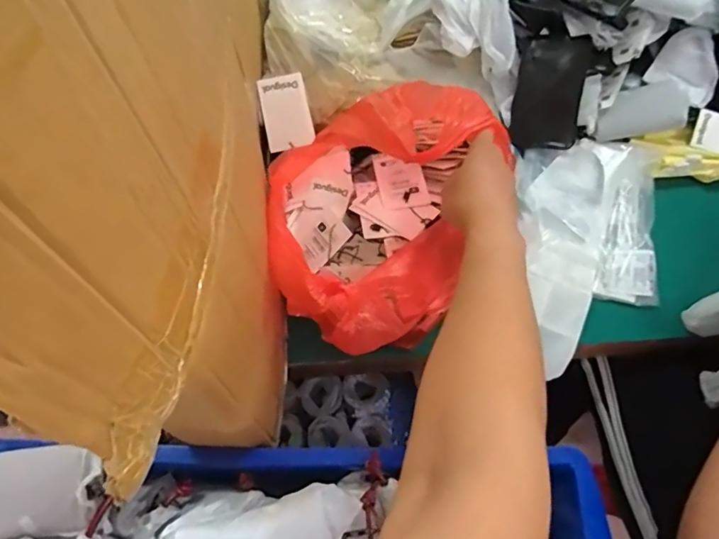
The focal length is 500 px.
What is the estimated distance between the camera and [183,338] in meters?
0.29

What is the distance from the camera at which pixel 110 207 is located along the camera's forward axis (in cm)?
21.3

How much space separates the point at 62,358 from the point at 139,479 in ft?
0.30

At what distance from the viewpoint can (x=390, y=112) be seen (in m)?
0.52

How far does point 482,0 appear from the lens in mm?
662

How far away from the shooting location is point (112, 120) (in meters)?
0.22

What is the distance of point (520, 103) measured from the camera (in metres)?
0.72

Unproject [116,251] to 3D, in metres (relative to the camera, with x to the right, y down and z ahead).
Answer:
(-0.105, -0.008, 0.218)

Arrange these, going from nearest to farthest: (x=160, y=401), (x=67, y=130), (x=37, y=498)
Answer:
(x=67, y=130), (x=160, y=401), (x=37, y=498)

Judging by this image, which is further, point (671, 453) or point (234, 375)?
point (671, 453)

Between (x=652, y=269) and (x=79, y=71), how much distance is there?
655mm

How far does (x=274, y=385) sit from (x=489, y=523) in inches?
12.40

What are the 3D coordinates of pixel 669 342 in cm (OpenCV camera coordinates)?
(39.1, 9.1, 63.1)

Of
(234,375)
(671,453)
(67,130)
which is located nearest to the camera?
(67,130)

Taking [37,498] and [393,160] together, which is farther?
[393,160]

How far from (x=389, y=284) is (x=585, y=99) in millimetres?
418

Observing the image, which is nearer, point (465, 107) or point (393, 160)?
point (465, 107)

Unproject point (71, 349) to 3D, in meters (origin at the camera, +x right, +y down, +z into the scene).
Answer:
(-0.113, 0.031, 0.197)

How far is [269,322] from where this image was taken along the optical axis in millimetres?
486

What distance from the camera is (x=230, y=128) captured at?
40.3cm

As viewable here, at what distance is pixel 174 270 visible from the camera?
0.895 feet

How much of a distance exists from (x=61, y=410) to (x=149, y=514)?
1.028 ft

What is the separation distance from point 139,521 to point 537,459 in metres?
0.38
